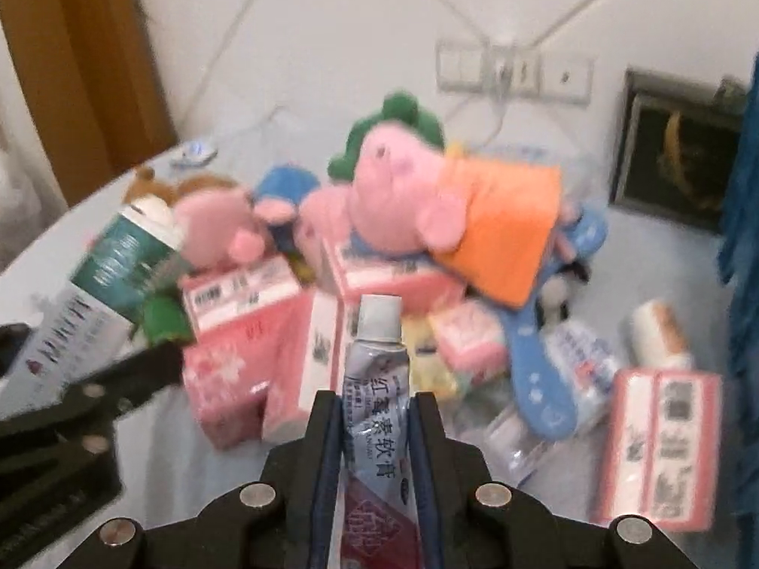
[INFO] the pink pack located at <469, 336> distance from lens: 38.5 centimetres
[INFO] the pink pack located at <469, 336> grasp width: 5.7 centimetres
